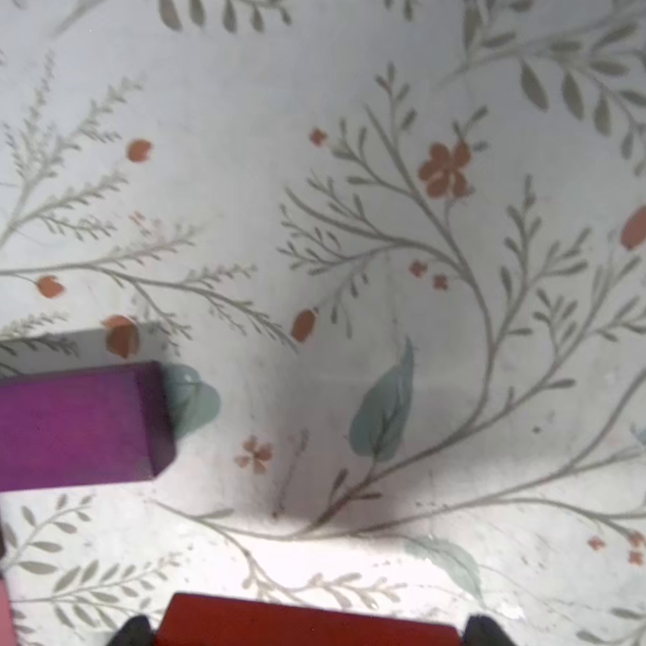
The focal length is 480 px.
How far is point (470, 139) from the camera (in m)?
0.117
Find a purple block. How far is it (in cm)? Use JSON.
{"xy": [79, 428], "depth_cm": 12.7}
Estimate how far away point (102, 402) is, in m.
0.124
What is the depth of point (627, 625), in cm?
13.1
